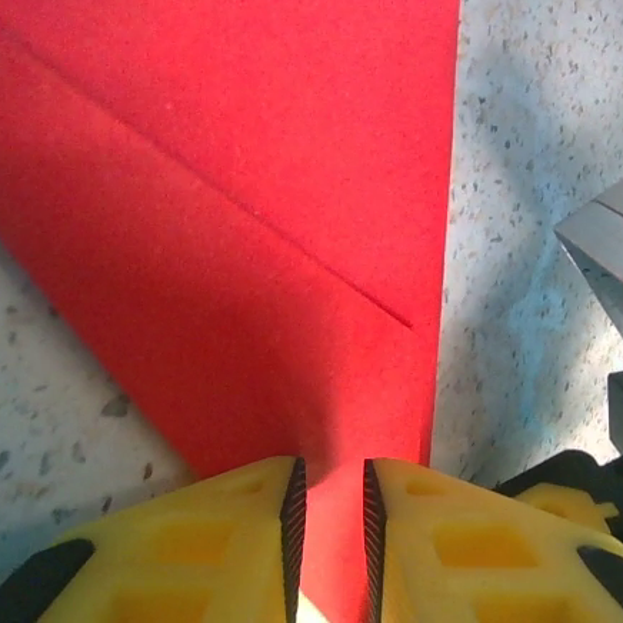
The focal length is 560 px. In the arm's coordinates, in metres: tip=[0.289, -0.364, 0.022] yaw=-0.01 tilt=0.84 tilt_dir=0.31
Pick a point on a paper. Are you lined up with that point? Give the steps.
Paper: at (227, 225)
Spot straight below the gripper: (319, 475)
Error right in the picture ≈ -0.018 m
Error up in the picture ≈ 0.045 m
Picture right, in the arm's axes = (cos(yaw), sin(yaw)) = (cos(-0.01), sin(-0.01)) = (1.000, -0.010)
Picture up, in the arm's axes = (-sin(yaw), cos(yaw)) = (0.010, 1.000)
Move = error right × picture right + error up × picture up = -0.018 × (1.000, -0.010) + 0.045 × (0.010, 1.000) = (-0.018, 0.045) m
Goal = tip + move = (0.289, -0.364) + (-0.018, 0.045) = (0.271, -0.319) m
Distance to move = √((-0.018)² + 0.045²) = 0.048 m
Lined up (within 0.02 m)? 0.048 ≥ 0.02, so no
